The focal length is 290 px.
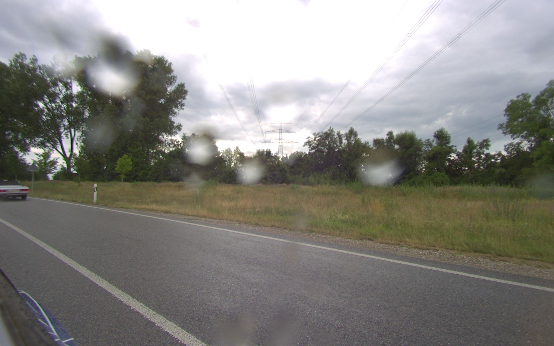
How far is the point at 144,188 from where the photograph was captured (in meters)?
41.0

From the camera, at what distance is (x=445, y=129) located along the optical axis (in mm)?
39994

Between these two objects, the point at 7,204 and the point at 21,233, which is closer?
the point at 21,233

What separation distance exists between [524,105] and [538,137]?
5901 millimetres

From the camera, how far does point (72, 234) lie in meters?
7.51

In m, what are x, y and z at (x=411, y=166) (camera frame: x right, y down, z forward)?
(19.95, -0.82, 41.35)

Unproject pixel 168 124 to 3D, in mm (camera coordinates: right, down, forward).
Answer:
(-26671, -11877, 73645)

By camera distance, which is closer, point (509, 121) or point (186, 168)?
point (509, 121)

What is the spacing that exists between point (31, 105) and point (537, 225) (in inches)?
3750

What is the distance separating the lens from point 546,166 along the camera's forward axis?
95.4ft

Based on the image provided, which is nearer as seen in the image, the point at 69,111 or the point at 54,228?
the point at 54,228

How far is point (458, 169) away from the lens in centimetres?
3892

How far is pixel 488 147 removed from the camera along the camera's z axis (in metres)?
41.1

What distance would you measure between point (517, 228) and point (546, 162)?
29.7 meters

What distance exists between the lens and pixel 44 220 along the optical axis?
32.9 ft

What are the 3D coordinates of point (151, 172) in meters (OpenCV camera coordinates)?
(-24.43, 0.18, 58.14)

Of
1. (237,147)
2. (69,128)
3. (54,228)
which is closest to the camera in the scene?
(54,228)

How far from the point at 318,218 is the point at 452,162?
37.1 m

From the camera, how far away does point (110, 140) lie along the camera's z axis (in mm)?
59581

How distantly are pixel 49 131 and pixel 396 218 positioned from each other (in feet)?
249

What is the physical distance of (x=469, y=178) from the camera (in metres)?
43.0

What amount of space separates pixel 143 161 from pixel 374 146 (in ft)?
151

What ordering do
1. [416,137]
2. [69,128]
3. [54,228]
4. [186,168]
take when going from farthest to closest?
[69,128], [186,168], [416,137], [54,228]
